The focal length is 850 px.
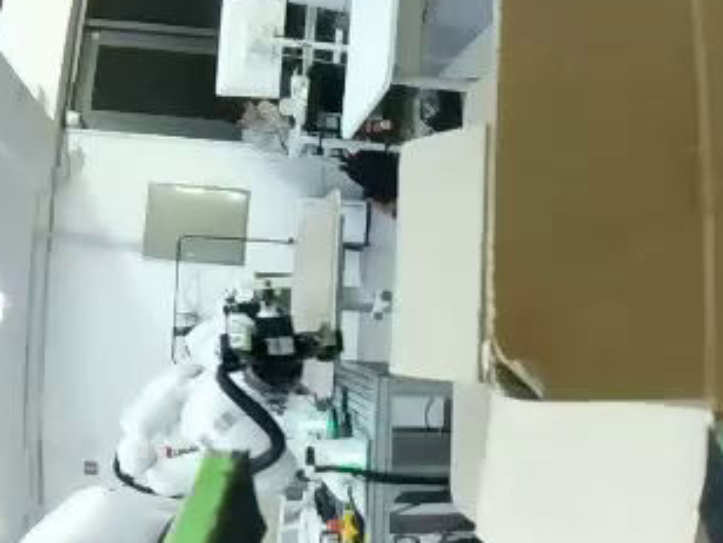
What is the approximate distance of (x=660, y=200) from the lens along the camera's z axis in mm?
411

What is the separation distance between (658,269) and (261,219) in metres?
5.127

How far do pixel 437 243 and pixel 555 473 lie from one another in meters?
0.287

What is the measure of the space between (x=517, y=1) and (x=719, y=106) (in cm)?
12.0

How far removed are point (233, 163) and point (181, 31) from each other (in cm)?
104.7

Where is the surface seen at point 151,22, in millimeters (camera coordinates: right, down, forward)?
(-1491, -1712, 5651)

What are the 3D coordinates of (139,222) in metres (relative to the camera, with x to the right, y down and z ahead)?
(-1.450, -0.308, 5.417)

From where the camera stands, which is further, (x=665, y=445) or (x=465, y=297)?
(x=465, y=297)

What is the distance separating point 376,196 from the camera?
14.282ft

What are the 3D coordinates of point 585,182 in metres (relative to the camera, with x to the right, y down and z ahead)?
(0.111, -0.044, 0.409)

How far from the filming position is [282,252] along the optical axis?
17.907 feet

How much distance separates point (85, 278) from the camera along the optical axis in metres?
5.375

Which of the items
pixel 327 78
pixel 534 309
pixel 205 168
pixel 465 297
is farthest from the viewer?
pixel 205 168

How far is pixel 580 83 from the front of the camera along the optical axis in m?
0.411

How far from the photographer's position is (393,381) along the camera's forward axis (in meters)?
2.360

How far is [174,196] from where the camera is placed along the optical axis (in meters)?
5.455

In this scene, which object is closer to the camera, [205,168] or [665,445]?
[665,445]

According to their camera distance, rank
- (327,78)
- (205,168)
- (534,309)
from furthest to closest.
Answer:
1. (205,168)
2. (327,78)
3. (534,309)

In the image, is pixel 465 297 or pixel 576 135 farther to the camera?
pixel 465 297

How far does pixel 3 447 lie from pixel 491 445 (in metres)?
4.554

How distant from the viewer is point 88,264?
5.381 meters

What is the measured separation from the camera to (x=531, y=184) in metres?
0.407

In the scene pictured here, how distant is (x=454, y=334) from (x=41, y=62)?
5.330 m
